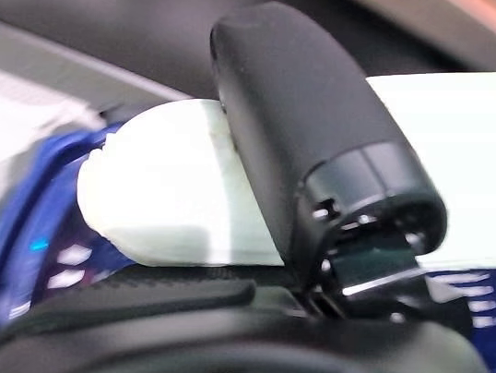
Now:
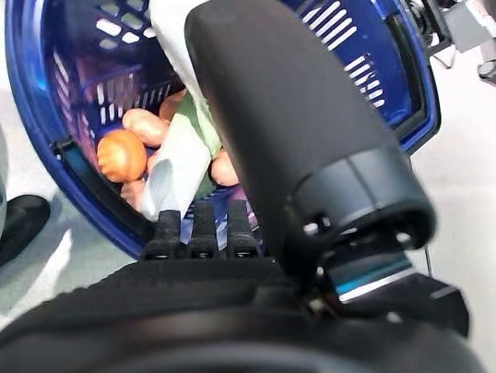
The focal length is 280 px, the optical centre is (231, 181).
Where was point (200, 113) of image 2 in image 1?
hidden
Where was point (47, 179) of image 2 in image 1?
hidden
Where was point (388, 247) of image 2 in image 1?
on the gripper
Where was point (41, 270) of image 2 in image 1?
out of view
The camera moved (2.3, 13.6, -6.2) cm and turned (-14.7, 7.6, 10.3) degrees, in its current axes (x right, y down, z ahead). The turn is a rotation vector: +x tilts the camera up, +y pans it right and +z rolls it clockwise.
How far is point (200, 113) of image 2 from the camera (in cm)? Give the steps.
Match in image 1: hidden, so can't triangulate
Depth ~ 38.3 cm
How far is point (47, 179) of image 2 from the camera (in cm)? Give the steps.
Match in image 1: hidden, so can't triangulate
Depth ~ 46.8 cm
